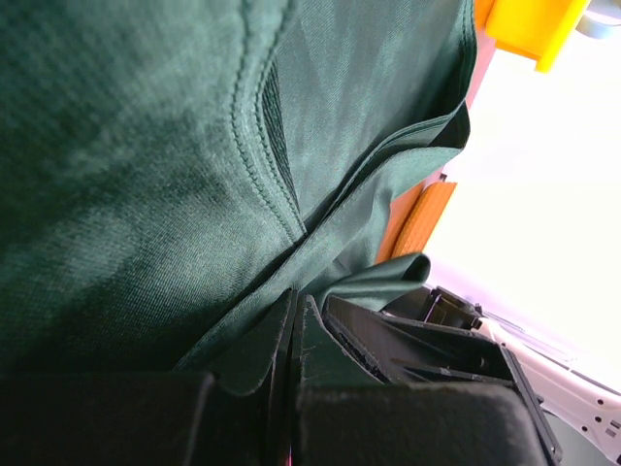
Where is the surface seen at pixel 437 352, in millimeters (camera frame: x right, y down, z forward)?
(53, 52, 167)

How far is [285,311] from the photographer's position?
0.384 feet

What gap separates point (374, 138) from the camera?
15.8 cm

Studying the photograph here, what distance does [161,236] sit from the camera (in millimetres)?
70

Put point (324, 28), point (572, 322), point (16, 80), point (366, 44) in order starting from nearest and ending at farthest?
point (16, 80) → point (324, 28) → point (366, 44) → point (572, 322)

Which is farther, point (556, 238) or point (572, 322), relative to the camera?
point (572, 322)

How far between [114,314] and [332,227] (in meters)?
0.09

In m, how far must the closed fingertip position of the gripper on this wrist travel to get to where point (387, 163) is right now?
0.07

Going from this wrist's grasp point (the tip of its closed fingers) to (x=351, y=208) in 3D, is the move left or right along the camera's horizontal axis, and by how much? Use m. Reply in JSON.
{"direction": "right", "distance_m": 0.022}

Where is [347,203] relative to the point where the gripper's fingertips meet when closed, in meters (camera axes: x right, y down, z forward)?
(0.020, -0.037, 0.000)

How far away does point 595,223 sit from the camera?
2.177ft

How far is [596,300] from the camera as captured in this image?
2.410 feet

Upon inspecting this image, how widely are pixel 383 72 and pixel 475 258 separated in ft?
2.57

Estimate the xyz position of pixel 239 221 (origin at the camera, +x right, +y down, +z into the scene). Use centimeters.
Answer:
(-1.8, -0.3, 8.8)

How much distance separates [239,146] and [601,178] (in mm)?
732

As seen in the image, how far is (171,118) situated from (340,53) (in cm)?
6.0

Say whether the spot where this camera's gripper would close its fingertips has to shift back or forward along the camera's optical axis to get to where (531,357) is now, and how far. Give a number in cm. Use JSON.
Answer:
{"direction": "forward", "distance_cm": 31.3}

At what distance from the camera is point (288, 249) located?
0.387 feet

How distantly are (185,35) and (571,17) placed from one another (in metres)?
0.34

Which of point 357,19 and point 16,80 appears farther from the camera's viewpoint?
point 357,19

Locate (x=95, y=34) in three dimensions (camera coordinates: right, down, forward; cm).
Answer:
(-2.7, -2.4, 4.5)

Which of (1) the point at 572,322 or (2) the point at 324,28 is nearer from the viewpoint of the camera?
(2) the point at 324,28

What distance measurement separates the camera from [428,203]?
47.0 cm

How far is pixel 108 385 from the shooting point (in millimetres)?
33

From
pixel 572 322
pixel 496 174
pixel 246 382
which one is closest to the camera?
pixel 246 382

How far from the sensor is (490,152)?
0.69 metres
